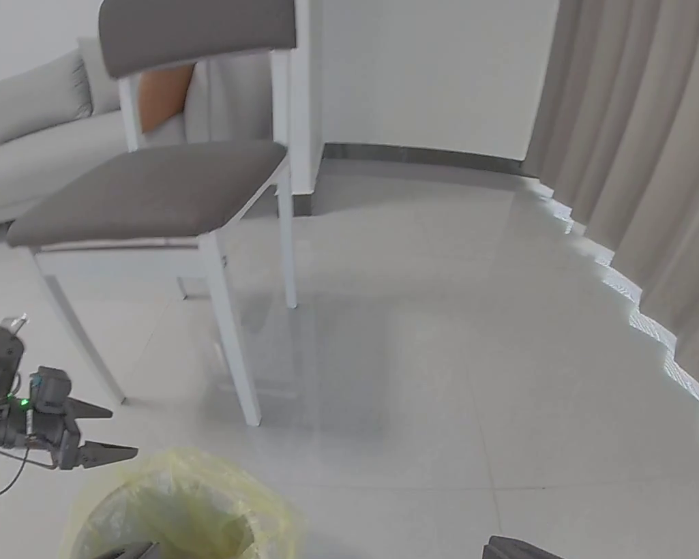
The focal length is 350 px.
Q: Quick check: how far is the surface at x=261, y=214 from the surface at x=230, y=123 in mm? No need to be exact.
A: 395
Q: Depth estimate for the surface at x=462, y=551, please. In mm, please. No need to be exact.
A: 469
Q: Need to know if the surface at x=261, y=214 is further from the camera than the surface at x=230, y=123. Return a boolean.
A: true
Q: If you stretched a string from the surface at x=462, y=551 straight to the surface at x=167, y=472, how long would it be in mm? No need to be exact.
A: 494
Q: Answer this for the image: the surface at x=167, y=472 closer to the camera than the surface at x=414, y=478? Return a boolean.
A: true
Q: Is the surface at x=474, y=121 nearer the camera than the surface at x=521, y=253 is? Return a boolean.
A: false
